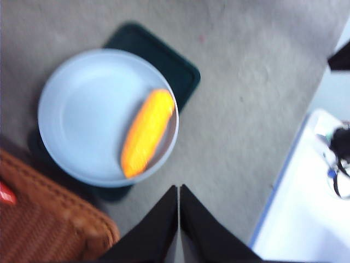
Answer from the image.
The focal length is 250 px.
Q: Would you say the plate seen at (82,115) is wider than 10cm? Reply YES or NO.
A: YES
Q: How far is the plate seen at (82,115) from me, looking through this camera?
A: Looks like 0.391m.
